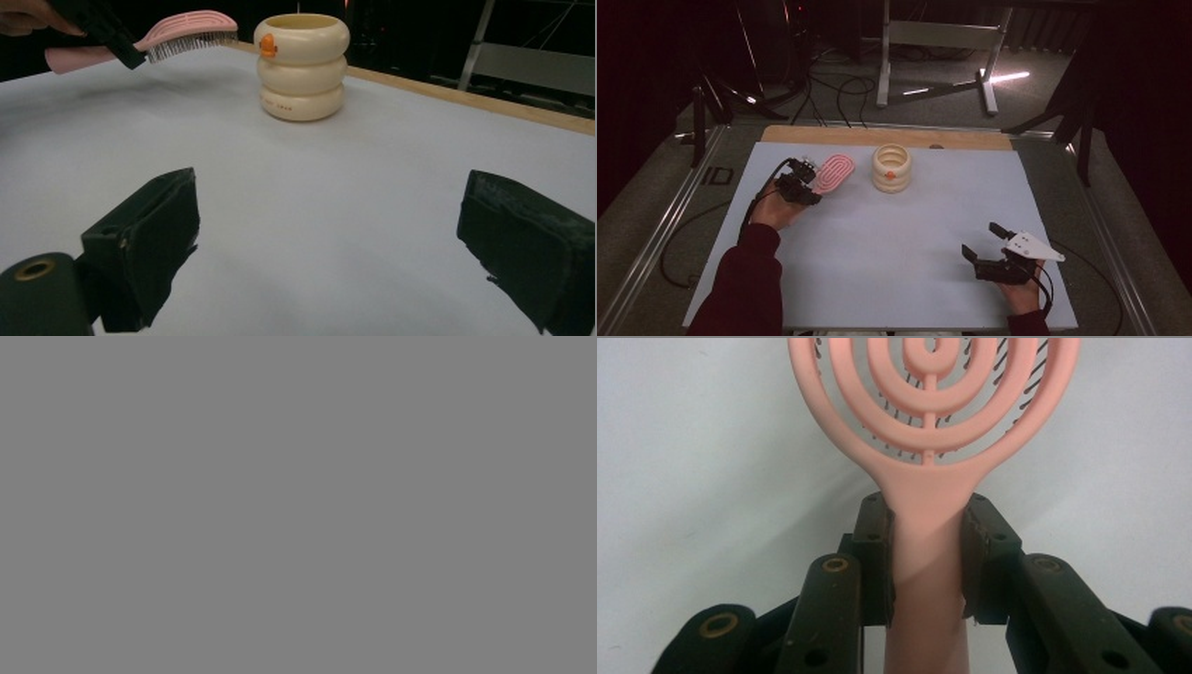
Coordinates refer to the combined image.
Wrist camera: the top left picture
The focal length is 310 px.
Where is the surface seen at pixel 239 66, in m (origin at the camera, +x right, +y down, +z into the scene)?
(-0.096, -0.168, 0.506)

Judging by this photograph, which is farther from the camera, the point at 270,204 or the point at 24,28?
the point at 24,28

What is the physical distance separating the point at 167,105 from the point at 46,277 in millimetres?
368

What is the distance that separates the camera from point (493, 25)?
145.6 centimetres

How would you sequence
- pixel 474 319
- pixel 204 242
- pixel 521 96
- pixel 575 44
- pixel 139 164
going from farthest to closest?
pixel 521 96
pixel 575 44
pixel 139 164
pixel 204 242
pixel 474 319

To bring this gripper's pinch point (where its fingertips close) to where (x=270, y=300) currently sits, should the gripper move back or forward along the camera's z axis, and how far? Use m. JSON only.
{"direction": "forward", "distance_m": 0.066}

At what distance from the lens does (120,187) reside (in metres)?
0.260

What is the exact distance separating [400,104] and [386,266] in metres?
0.247

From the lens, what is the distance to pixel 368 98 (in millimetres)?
396

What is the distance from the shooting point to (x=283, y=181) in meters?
0.265

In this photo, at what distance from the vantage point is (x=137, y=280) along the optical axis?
0.061 meters

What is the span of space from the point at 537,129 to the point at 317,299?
0.315m

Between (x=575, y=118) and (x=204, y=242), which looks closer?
(x=204, y=242)

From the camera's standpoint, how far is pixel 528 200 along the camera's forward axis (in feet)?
0.227

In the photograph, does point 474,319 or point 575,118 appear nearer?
point 474,319

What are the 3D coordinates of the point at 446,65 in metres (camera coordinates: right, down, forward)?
(0.804, -0.551, 1.626)

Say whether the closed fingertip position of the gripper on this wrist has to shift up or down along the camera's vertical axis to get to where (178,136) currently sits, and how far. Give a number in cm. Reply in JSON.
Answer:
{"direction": "up", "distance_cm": 4.0}

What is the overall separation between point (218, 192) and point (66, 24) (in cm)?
24.9

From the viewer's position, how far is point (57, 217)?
0.766 ft

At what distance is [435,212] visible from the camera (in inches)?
9.15

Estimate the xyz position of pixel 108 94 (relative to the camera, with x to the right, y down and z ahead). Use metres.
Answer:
(-0.261, -0.102, 0.421)

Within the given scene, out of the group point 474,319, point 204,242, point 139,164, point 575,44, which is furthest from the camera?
point 575,44

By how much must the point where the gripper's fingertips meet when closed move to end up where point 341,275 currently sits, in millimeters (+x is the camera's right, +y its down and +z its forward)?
(19, 61, 78)

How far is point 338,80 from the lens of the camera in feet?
1.088

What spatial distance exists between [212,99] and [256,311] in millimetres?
297

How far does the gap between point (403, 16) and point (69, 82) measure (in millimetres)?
1718

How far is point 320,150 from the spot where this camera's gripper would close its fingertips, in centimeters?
19.2
